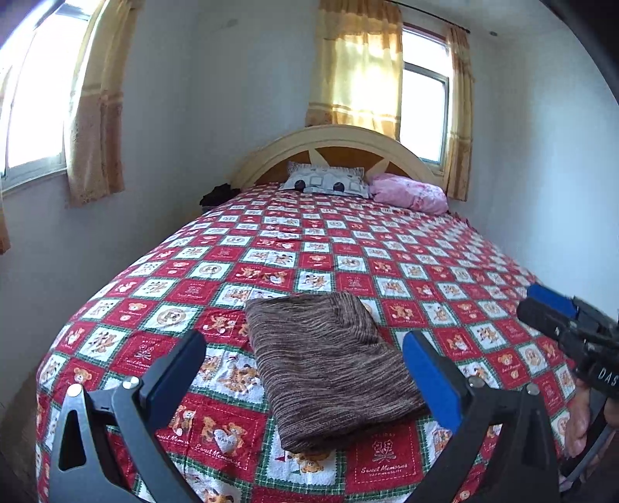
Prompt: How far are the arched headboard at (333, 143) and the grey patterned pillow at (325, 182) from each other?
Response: about 0.43 metres

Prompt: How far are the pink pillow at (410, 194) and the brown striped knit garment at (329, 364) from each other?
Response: about 1.54 metres

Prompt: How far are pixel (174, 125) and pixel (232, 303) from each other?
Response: about 1.85 metres

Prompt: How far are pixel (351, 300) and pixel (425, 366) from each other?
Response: about 0.33 metres

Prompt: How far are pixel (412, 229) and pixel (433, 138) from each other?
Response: about 1.42 metres

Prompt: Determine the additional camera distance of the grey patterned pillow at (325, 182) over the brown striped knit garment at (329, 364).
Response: about 1.32 metres

